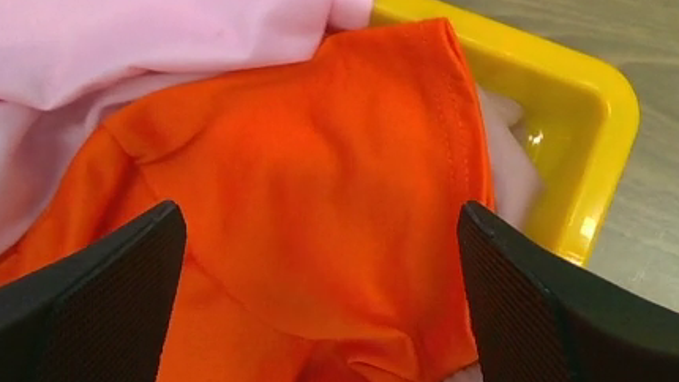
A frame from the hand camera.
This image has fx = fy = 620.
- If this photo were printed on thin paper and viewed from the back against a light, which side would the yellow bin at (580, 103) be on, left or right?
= left
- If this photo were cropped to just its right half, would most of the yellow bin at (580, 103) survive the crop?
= yes
